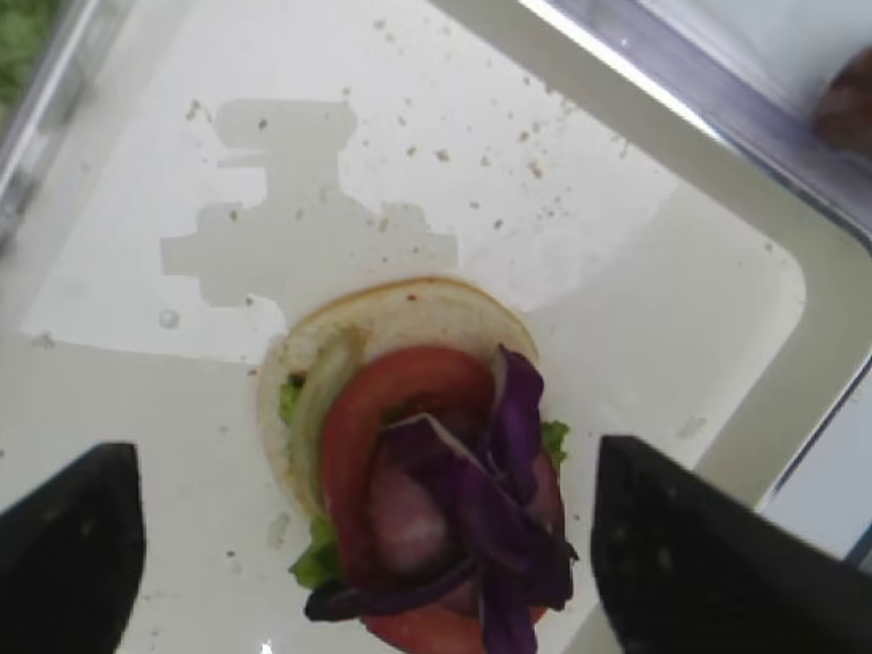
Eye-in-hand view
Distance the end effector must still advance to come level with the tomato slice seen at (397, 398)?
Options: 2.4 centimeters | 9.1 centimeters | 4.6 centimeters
9.1 centimeters
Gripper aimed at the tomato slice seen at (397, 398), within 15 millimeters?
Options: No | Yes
No
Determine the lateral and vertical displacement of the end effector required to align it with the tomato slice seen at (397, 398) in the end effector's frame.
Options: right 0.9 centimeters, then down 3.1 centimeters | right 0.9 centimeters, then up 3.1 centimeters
right 0.9 centimeters, then down 3.1 centimeters
